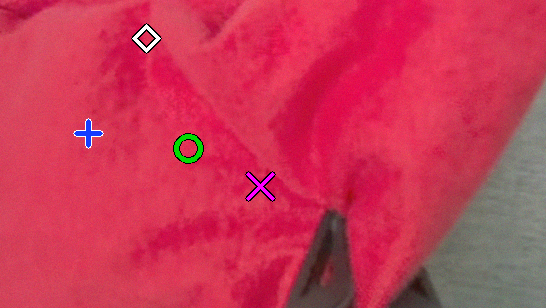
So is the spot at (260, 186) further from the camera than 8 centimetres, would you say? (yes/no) yes
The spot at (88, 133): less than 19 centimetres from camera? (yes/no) yes
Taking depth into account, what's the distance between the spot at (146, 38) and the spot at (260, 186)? 5.3 centimetres
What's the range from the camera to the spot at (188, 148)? 13.3 centimetres
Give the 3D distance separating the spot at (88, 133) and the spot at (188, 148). 3.0 centimetres
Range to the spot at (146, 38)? 14.3 centimetres
